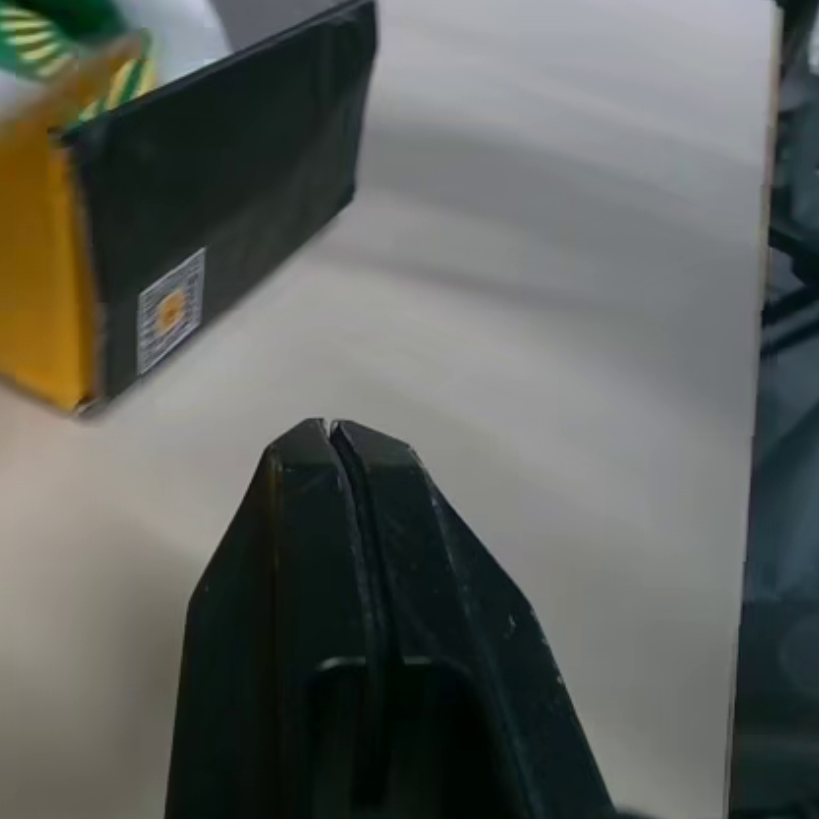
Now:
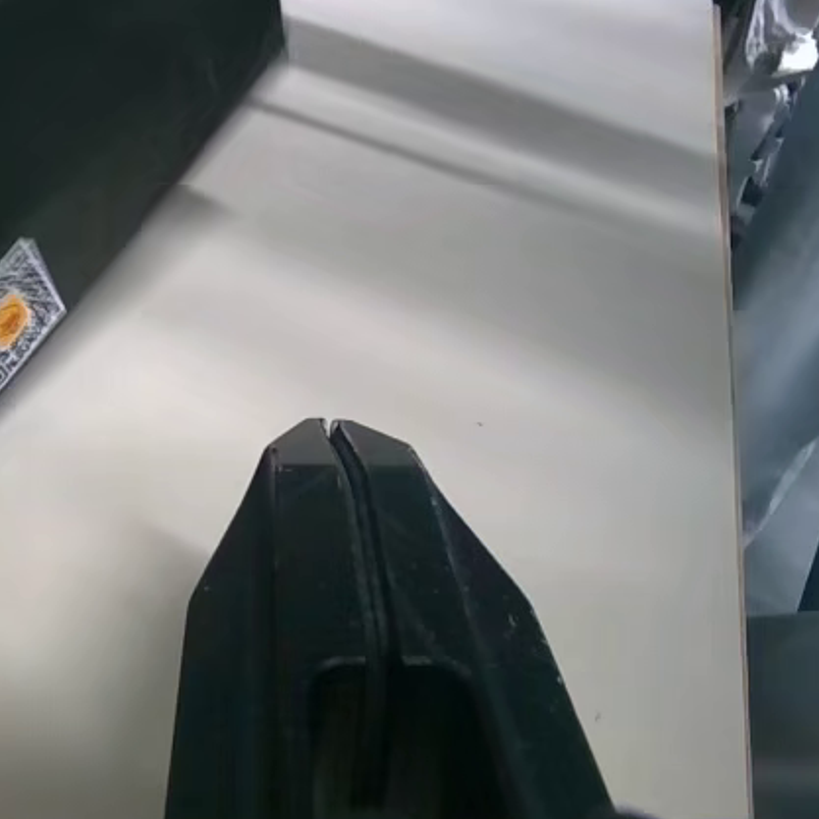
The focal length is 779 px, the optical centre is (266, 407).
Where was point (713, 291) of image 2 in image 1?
[744, 300]
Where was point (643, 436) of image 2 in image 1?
[667, 427]
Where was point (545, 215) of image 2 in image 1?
[591, 224]
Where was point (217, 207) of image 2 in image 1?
hidden
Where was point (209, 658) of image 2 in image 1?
on the gripper
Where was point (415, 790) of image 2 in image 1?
on the gripper
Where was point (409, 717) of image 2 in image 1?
on the gripper
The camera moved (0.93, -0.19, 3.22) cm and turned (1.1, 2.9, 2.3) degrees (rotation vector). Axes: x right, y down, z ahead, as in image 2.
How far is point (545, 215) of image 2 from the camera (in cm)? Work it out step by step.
Same point in image 1: (591, 224)
Lens distortion: small
Corrected for the turn = (591, 224) rotated by (-1.1, -2.9, -2.3) degrees = (537, 231)
Shift in y = 231 − 215 = 16 px
Pixels from centre = 231 − 407 = -176 px
Depth = (focal length × move down − pixels from centre × move ahead) / shift = (779 × (-0.19) − (-176) × 3.22) / 16 = (-148.01 − (-566.72)) / 16 = 418.71 / 16 = 26.2 cm
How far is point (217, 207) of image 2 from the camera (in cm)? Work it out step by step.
Same point in image 1: hidden, so can't triangulate
Estimated depth ≈ 23.4 cm
